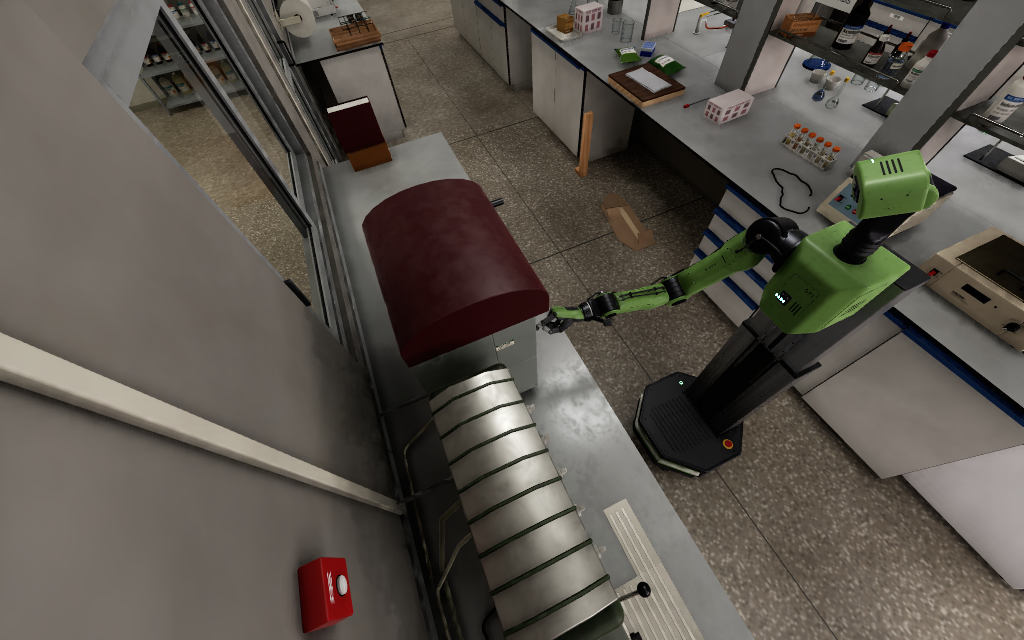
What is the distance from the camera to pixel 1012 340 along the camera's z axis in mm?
1367

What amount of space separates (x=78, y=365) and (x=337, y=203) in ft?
6.465

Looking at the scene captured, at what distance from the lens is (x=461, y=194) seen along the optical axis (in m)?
1.091

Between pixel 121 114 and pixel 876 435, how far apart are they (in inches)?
111.52

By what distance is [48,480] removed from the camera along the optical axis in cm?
31.6

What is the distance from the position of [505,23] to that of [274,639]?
487.6 centimetres

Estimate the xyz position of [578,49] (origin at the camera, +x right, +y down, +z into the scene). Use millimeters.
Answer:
(534, -2174, 2986)

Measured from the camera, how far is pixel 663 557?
3.632 ft

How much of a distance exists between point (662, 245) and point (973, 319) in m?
1.718

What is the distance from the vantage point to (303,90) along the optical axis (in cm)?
321.4

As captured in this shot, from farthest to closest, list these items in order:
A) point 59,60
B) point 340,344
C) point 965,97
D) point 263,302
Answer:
point 965,97
point 340,344
point 263,302
point 59,60

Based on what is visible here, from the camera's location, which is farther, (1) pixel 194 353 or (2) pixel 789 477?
(2) pixel 789 477

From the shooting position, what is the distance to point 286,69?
281.6 cm

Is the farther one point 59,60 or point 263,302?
point 263,302

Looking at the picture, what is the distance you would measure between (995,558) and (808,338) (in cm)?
164.8

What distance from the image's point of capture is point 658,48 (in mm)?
2898

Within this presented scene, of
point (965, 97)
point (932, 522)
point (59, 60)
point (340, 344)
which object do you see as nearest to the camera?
point (59, 60)

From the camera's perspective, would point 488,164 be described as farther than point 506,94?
No

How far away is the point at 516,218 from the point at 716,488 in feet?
7.945

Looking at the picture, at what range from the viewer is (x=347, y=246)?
6.332ft

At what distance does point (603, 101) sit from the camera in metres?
3.157

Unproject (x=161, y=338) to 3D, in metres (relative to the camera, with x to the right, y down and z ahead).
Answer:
(-0.474, 0.025, 0.502)

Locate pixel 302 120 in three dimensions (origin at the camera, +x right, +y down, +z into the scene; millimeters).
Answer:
(-1324, -1261, 2349)
